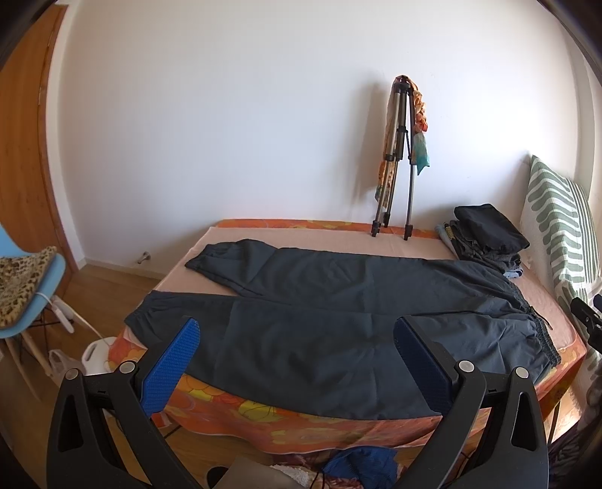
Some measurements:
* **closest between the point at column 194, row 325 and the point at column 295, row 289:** the point at column 194, row 325
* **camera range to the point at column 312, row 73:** 526 mm
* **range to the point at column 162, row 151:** 689 mm
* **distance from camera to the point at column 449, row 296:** 400 mm
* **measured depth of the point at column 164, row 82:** 552 mm
